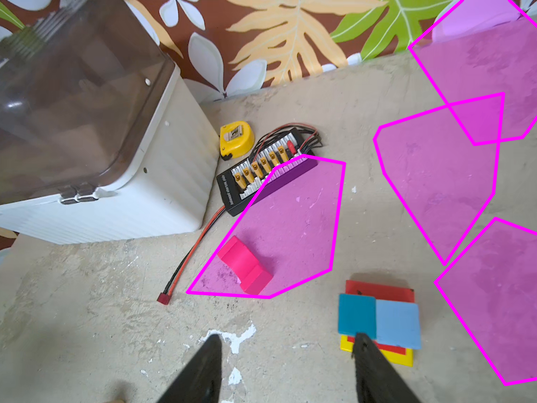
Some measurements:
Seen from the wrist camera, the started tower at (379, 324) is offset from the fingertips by 74mm to the right.
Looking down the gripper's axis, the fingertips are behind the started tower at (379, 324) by 66mm.
